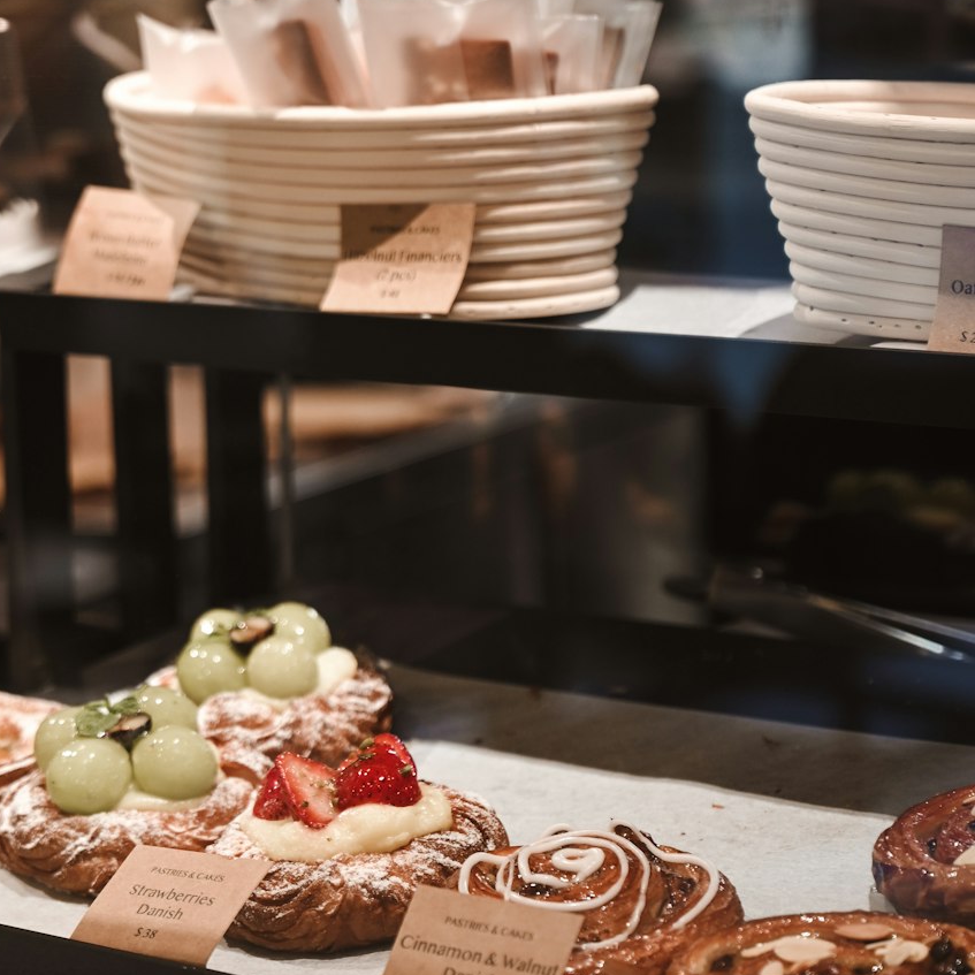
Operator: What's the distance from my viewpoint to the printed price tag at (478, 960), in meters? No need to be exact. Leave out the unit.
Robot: 1.11
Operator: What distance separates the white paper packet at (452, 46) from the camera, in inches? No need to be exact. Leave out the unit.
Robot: 50
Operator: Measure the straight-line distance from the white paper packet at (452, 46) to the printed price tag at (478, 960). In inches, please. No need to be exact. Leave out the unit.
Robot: 16
